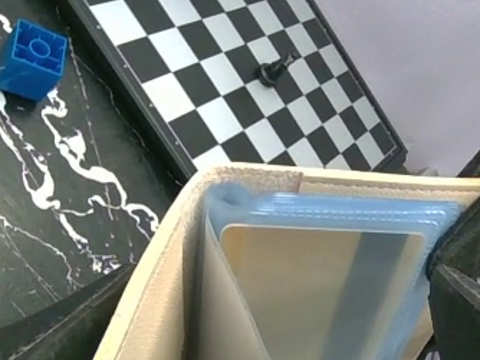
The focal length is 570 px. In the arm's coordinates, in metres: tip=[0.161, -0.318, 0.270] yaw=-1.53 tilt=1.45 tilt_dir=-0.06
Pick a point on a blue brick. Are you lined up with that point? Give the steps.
Blue brick: pixel (30, 56)
Spot straight below the gripper: (288, 279)
Offset right in the picture ≈ -0.040 m
Offset up in the picture ≈ 0.212 m
Picture right, in the arm's axes = (cos(yaw), sin(yaw)) = (cos(-1.53), sin(-1.53)) = (0.041, -0.999)
Picture up, in the arm's axes = (-sin(yaw), cos(yaw)) = (0.999, 0.041)
Move = offset right × picture right + offset up × picture up = -0.040 × (0.041, -0.999) + 0.212 × (0.999, 0.041) = (0.210, 0.049) m
New position = tip + move = (0.161, -0.318) + (0.210, 0.049) = (0.371, -0.269) m
Distance to move = √(0.210² + 0.049²) = 0.216 m
Lined up (within 0.02 m)? 0.216 ≥ 0.02, so no
